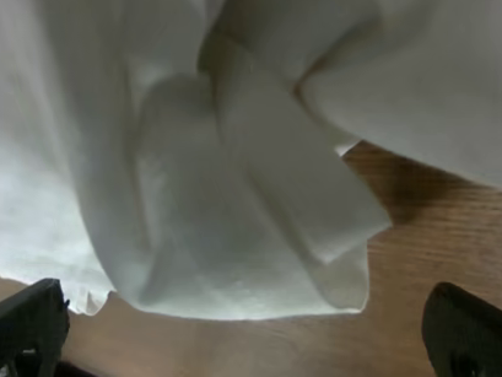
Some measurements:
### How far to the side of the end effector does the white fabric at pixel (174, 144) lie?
0.6 inches to the left, approximately.

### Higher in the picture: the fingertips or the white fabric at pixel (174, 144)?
The white fabric at pixel (174, 144) is higher in the picture.

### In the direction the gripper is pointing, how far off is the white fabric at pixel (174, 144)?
Around 0.4 inches to go.

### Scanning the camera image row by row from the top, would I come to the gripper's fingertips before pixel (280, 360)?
Yes.

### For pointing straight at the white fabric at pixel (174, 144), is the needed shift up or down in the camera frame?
The gripper should go up.

